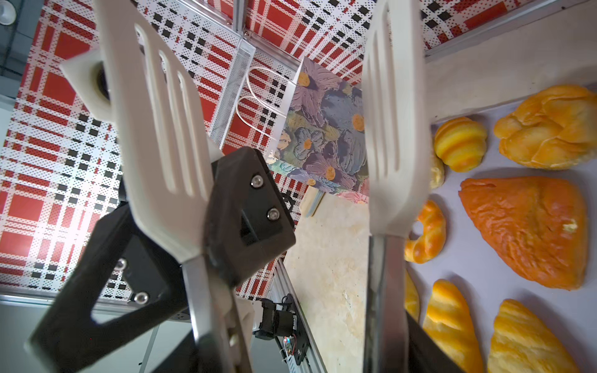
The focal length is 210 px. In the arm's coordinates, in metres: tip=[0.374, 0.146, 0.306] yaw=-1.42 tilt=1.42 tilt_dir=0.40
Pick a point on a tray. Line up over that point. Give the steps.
Tray: pixel (467, 263)
Going straight down, the gripper lands at: (548, 355)
Gap right in the image ≈ -0.031 m
Gap up in the image ≈ 0.104 m
Image right, in the arm's axes = (cos(yaw), sin(yaw)) = (cos(-1.42), sin(-1.42)) = (0.150, -0.989)
Image up, in the arm's axes = (-sin(yaw), cos(yaw)) = (0.989, 0.150)
Move = gap right × image right + gap up × image up = -0.031 × (0.150, -0.989) + 0.104 × (0.989, 0.150) = (0.098, 0.046) m
New position = tip + move = (0.374, 0.146) + (0.098, 0.046) = (0.472, 0.192) m
Length of the move = √(0.098² + 0.046²) = 0.108 m
Already lined up (within 0.02 m)? 0.108 ≥ 0.02, so no
